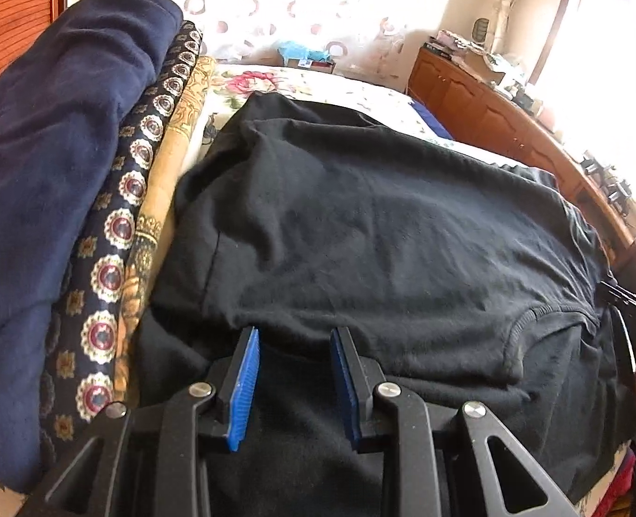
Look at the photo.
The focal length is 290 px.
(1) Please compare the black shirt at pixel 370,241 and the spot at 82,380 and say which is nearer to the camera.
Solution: It's the spot at 82,380.
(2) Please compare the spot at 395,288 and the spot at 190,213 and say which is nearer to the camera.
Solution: It's the spot at 190,213.
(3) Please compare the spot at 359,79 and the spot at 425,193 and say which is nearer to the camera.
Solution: It's the spot at 425,193.
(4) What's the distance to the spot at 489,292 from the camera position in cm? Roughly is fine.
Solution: It's 19 cm away.
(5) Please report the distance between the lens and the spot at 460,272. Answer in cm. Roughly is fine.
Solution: The camera is 19 cm from the spot at 460,272.
